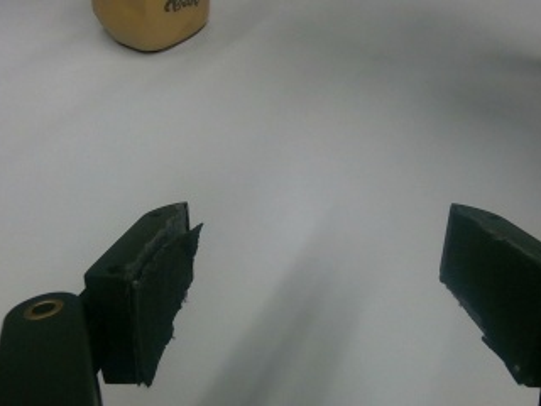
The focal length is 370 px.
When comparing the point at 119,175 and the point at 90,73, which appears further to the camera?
the point at 90,73

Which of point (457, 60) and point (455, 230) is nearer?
point (455, 230)

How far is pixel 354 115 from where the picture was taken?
25.4cm

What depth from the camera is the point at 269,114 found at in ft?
0.808

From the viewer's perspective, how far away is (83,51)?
263 mm

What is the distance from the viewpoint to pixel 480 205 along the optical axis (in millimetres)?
221

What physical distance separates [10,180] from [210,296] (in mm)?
127

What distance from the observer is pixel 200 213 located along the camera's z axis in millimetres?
198

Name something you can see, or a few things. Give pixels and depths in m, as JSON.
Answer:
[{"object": "cup", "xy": [153, 19], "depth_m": 0.246}]

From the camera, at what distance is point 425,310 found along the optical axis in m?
0.179

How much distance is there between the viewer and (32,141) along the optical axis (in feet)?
0.706

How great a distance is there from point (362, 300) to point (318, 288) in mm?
23

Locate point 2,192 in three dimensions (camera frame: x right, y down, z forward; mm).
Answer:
(-140, -6, 195)

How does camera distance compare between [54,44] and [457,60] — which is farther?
[457,60]

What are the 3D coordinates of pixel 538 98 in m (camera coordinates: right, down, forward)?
(0.219, -0.085, 0.289)

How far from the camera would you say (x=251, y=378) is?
156mm

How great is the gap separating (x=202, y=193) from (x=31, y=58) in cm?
16.4

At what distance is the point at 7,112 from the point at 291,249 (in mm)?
191
